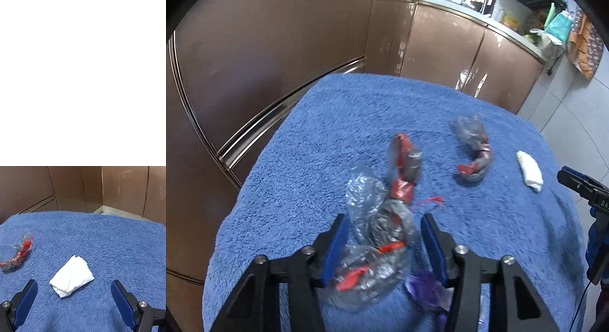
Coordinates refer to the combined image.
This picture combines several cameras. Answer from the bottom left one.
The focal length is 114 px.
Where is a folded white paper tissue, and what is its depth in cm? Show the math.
Location: (71, 280)
Endpoints: (52, 287), (87, 265)
Apparent size = √((87 − 52)² + (287 − 265)²) = 41 px
Real size ≈ 6.8 cm
Depth = focal length × real size / apparent size = 114 × 6.8 / 41 = 18.9 cm
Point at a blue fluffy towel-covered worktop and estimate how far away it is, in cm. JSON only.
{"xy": [94, 237], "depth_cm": 24.7}
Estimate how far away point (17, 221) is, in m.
0.37
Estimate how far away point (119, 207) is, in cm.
103.5
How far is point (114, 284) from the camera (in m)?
0.10
